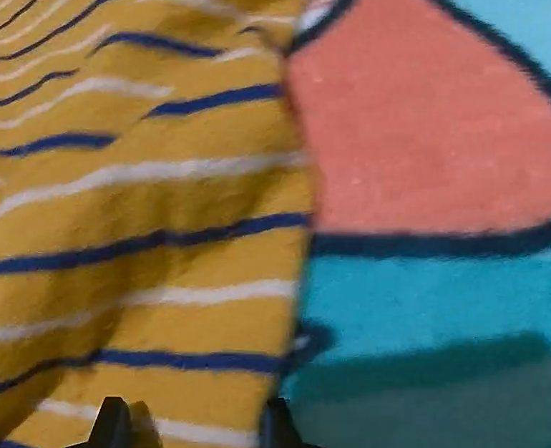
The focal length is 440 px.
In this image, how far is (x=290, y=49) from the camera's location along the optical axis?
0.164 m

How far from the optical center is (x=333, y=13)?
166 mm

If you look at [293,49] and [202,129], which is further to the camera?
[293,49]

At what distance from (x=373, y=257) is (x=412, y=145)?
42 millimetres

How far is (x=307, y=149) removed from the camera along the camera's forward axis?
0.491 feet

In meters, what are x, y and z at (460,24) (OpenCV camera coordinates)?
(0.077, -0.082, 0.155)

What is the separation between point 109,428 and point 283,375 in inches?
2.11

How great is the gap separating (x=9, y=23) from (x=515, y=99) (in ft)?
0.881

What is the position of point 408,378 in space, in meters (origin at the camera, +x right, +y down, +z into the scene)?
(0.041, 0.043, 0.120)

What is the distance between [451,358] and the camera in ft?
0.389

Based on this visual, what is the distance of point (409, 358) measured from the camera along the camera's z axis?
0.398ft

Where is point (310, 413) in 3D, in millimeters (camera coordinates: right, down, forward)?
(12, 55, 122)

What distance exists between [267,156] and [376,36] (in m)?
0.073

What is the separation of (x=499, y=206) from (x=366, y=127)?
5.3 centimetres

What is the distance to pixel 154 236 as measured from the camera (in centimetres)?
13.2

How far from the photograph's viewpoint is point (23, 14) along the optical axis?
0.212 metres

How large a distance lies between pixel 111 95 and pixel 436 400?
14.2 centimetres

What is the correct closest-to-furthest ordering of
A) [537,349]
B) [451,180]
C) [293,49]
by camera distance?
[537,349] < [451,180] < [293,49]

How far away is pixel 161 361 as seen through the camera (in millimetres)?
129

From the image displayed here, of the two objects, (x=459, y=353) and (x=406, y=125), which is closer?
(x=459, y=353)

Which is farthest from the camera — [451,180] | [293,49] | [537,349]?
[293,49]

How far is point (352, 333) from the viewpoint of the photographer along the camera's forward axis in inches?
5.02

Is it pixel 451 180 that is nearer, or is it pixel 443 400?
pixel 443 400
